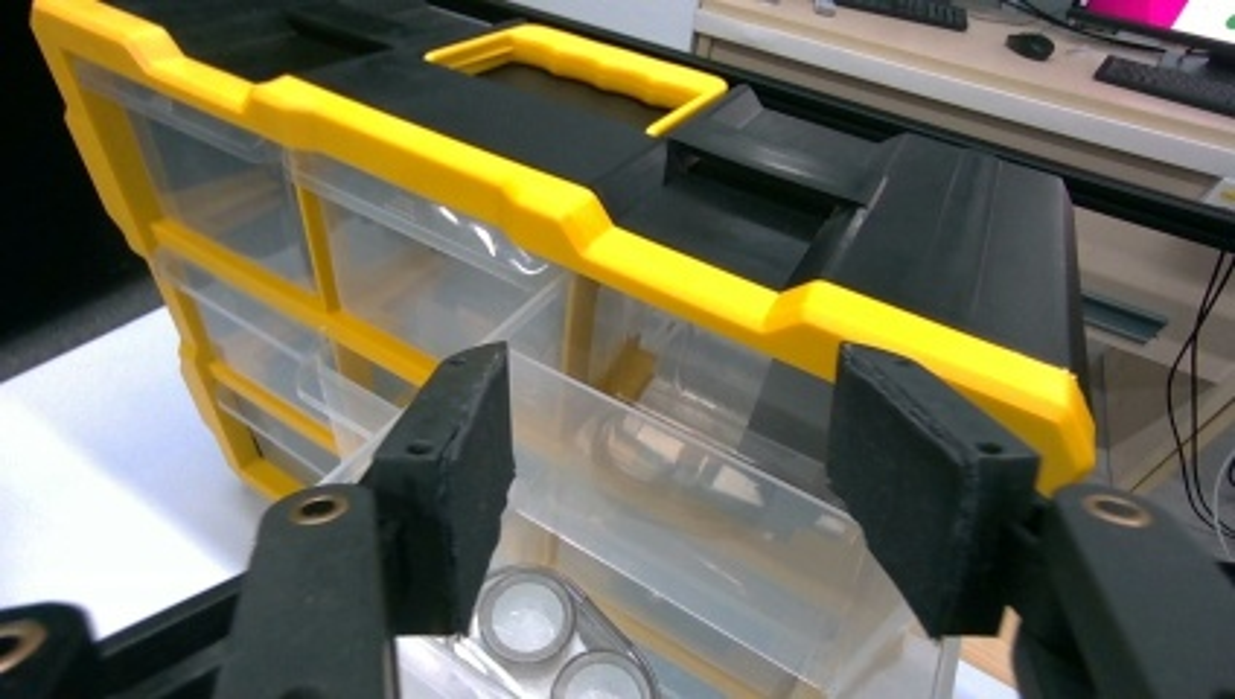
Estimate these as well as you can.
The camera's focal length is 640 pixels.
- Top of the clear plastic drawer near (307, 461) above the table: 97 millimeters
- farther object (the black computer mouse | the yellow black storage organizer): The black computer mouse
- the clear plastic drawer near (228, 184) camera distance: 269 millimeters
